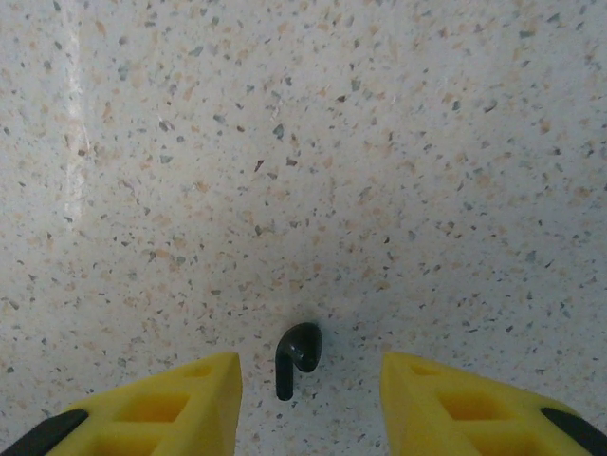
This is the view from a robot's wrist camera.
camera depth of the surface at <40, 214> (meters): 0.118
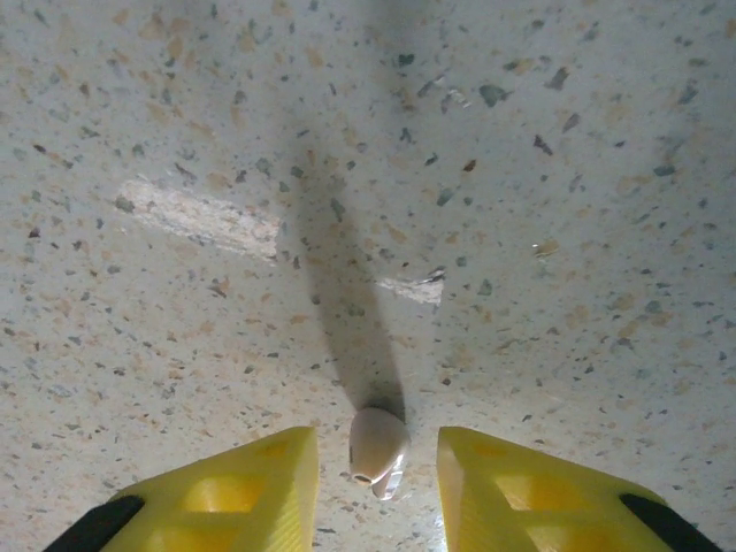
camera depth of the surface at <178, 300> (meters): 0.098
